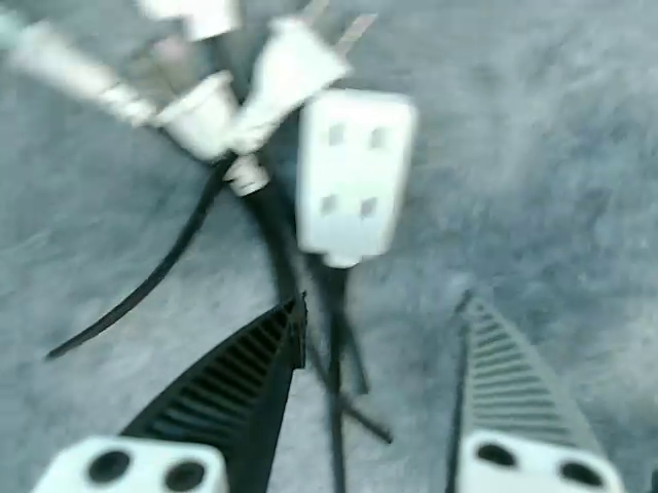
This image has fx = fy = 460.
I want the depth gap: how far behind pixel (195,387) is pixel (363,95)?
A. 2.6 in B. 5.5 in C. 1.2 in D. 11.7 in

A.

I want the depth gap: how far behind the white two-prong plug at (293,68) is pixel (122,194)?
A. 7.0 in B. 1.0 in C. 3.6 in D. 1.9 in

B.

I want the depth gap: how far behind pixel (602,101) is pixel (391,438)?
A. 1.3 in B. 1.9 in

B.

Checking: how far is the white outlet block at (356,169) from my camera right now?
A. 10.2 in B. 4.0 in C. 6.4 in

C.

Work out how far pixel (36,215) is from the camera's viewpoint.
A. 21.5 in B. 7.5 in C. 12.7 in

B.

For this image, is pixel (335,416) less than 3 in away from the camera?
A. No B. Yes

A.

